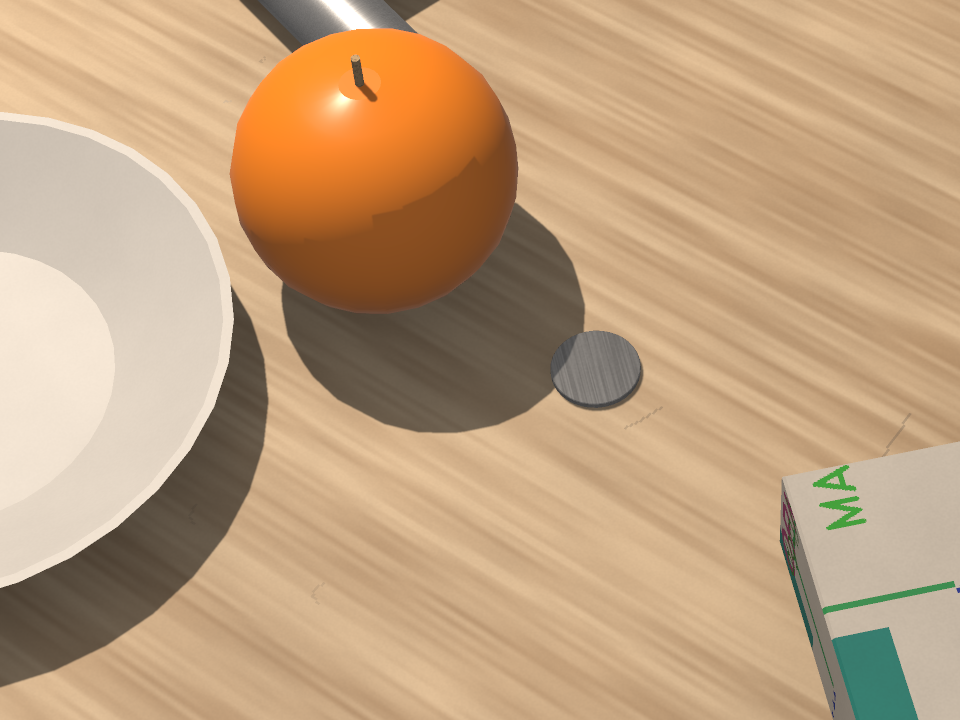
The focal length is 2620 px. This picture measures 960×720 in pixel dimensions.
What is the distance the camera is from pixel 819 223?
2.492ft

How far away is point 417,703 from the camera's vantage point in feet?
2.228

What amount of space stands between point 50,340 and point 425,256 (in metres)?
0.119

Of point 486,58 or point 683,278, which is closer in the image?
point 683,278

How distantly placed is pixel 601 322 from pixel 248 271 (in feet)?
0.345

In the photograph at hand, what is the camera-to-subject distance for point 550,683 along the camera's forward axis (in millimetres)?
680

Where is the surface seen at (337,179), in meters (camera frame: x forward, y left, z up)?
(0.697, 0.038, 0.048)

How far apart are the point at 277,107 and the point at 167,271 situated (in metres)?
0.067

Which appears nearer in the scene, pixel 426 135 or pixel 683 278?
pixel 426 135

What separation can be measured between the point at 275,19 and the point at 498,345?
0.147m

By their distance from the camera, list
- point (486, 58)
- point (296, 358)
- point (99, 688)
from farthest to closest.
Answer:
point (486, 58)
point (296, 358)
point (99, 688)

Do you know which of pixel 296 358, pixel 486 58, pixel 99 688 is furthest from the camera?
pixel 486 58

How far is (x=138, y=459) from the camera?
2.330ft

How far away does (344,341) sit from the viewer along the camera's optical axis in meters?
0.748

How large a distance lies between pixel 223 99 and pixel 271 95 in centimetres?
9.3

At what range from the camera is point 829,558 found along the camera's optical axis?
656mm

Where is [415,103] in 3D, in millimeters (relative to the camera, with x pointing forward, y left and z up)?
(702, 17, 69)

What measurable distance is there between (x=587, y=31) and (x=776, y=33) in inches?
2.28

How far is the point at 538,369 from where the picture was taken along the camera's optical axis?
0.737 meters

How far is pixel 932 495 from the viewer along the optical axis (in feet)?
2.180

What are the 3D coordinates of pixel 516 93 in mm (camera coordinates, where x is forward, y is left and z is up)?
(797, -11, 81)

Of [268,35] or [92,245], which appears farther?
[268,35]

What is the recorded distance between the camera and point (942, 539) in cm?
65.7
